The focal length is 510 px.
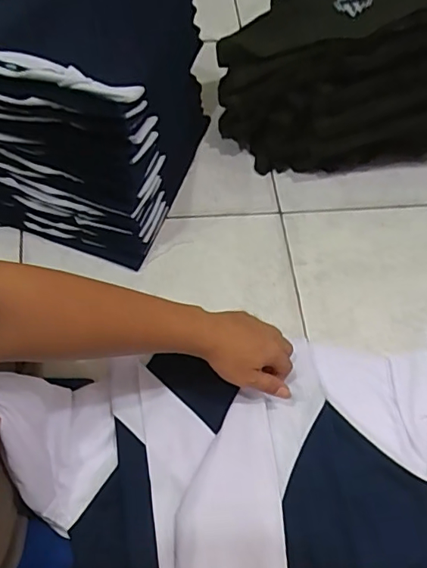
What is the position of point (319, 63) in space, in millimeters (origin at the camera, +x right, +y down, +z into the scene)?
(146, -308, 809)

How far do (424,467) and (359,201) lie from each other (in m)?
0.435

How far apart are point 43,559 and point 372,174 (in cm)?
76.8

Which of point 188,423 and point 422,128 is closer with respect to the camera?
point 188,423

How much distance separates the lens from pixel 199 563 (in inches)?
21.28

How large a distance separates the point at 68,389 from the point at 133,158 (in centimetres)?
30.1

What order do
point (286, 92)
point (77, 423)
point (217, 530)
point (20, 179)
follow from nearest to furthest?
1. point (217, 530)
2. point (77, 423)
3. point (20, 179)
4. point (286, 92)

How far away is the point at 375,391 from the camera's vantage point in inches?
27.42

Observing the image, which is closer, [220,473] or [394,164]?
[220,473]

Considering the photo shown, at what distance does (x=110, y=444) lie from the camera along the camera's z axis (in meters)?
0.610

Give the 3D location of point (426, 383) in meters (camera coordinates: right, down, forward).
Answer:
(0.289, 0.140, 0.718)

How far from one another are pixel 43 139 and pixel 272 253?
1.182ft

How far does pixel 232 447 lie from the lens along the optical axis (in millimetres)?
611

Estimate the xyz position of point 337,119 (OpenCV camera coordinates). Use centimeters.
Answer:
(18.5, -24.4, 85.7)

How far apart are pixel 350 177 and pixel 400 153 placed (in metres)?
0.086

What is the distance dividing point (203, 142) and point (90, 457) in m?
0.575

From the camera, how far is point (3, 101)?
603mm

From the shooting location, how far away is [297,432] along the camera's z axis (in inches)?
25.66

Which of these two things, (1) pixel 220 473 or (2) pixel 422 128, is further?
(2) pixel 422 128

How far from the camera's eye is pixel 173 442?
0.609 m

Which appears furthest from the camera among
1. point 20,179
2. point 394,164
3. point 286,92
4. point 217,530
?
point 394,164

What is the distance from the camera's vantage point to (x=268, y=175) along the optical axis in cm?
90.5

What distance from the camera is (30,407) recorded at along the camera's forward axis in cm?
52.1
